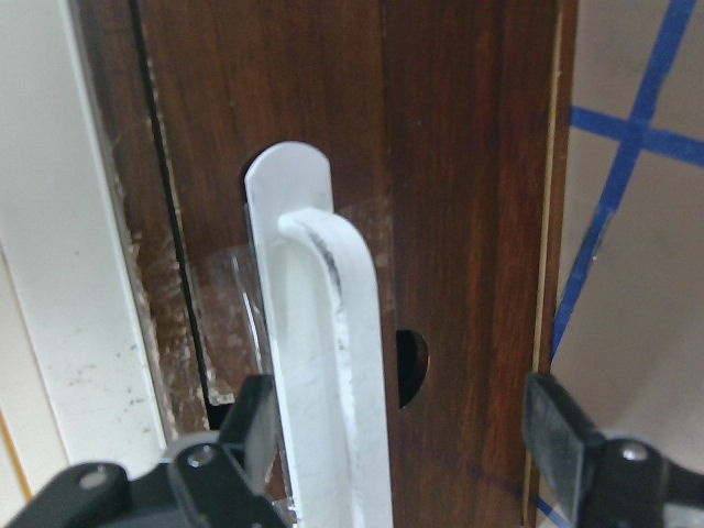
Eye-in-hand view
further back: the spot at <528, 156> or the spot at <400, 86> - the spot at <528, 156>
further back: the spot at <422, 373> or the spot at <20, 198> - the spot at <422, 373>
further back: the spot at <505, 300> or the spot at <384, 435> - the spot at <505, 300>
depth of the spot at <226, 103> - 146 millimetres
